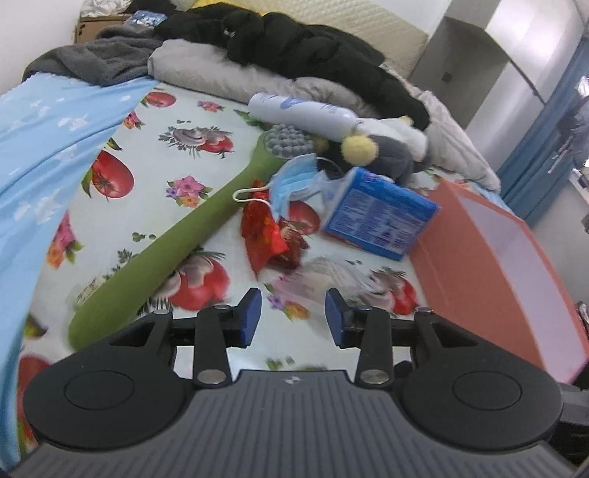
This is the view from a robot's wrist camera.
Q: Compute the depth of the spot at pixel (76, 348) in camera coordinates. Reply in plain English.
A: Estimated at 14.7 centimetres.
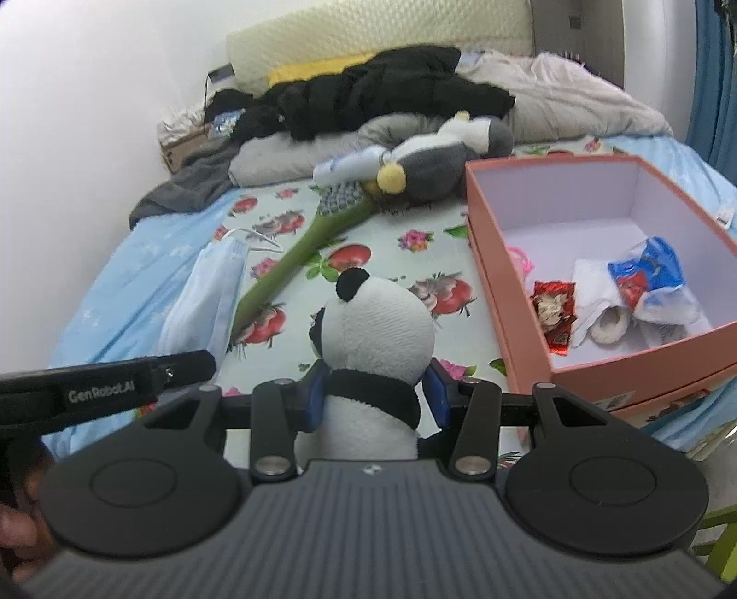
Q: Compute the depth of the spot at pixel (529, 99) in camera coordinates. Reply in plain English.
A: Estimated at 70.6 centimetres.
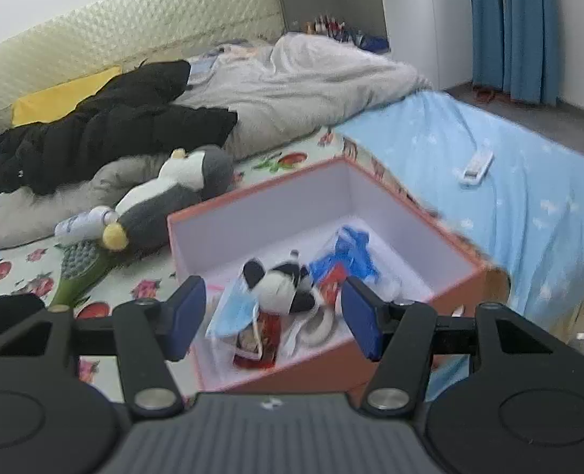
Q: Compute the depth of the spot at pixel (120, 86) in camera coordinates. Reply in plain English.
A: Estimated at 107.0 centimetres.
